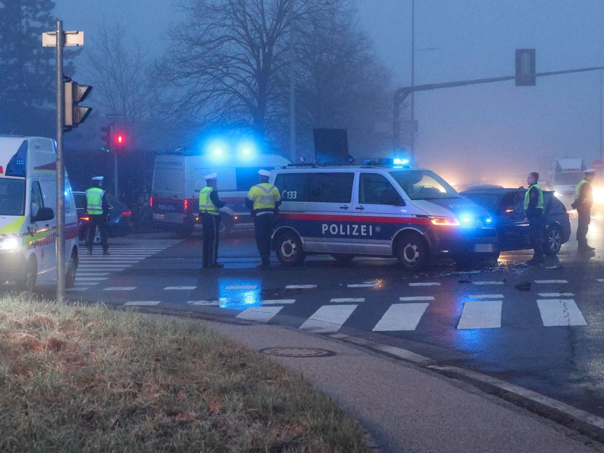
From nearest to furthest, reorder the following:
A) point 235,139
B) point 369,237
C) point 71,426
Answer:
point 71,426
point 369,237
point 235,139

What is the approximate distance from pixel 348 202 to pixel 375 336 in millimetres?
7087

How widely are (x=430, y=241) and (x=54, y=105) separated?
45.6 metres

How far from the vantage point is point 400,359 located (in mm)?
8952

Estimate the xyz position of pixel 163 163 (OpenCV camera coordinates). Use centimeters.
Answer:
(-415, -188, 2602)

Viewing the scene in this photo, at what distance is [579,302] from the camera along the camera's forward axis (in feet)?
40.0

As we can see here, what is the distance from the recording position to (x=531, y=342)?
9593 millimetres

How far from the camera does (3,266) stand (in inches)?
480

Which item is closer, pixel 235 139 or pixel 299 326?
pixel 299 326

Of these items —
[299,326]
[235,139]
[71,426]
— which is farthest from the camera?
[235,139]

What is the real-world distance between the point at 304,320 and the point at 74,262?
5194 mm

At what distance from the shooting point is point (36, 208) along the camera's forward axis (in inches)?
520

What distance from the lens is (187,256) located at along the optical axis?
2081cm

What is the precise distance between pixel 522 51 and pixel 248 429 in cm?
2272

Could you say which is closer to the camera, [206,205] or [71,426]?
[71,426]

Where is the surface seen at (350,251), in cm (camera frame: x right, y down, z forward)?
(96, 50, 1720)

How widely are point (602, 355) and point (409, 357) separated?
1.89 meters

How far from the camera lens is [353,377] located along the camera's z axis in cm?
750

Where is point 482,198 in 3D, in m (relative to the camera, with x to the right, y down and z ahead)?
(3.79, -0.60, 18.40)

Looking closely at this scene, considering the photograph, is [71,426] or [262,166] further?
[262,166]

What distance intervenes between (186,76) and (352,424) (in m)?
32.5

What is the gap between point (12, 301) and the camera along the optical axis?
9.01 meters

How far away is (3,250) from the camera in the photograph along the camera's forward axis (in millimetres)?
12182
